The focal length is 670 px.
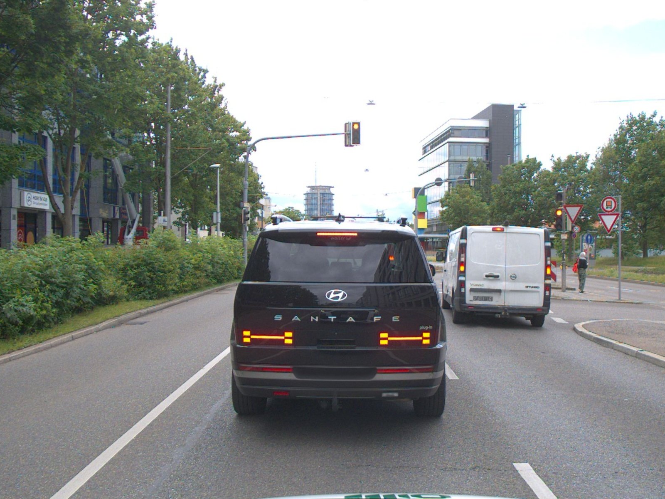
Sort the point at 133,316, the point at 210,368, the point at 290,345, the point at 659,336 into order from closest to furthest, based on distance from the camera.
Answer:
1. the point at 290,345
2. the point at 210,368
3. the point at 659,336
4. the point at 133,316

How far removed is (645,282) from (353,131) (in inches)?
660

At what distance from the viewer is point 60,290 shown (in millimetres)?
12555

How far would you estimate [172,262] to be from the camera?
1870 centimetres

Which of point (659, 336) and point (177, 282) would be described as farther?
point (177, 282)

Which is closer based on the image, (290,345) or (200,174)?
(290,345)

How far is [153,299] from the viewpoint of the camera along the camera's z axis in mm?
18199

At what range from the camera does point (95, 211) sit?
4309 cm

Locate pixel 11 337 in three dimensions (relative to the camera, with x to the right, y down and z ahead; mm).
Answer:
(-5303, 1386, 11341)

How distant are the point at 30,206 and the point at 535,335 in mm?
28258

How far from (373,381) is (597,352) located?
5.98 m

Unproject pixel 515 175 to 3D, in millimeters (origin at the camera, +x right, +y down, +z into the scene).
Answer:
(18898, -7265, 68480)

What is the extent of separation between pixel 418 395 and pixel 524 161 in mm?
65256

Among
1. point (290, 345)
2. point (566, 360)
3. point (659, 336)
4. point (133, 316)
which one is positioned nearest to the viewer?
point (290, 345)

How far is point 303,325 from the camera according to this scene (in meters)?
5.20

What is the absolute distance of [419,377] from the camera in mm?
5178

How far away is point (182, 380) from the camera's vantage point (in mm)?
7848

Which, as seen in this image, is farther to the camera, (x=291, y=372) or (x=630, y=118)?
(x=630, y=118)

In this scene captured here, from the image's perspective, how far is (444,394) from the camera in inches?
219

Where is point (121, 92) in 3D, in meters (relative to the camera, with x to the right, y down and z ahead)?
(-8.26, -5.88, 26.71)

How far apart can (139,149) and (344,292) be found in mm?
36528

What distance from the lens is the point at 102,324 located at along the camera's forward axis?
533 inches

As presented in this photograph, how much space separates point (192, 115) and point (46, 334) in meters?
33.7
